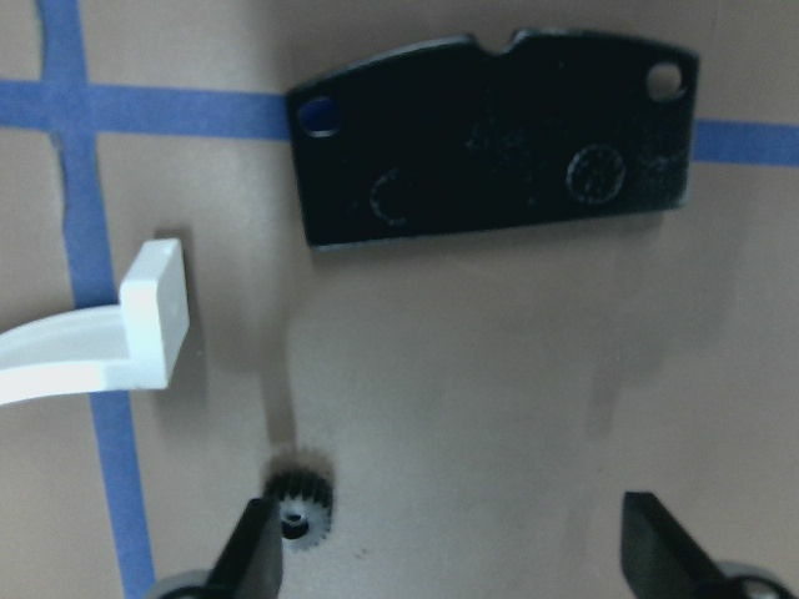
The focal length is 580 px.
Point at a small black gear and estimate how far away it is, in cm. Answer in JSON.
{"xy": [301, 492], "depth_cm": 16.2}
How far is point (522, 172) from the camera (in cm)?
12.7
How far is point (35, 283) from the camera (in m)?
0.137
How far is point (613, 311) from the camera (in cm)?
15.7
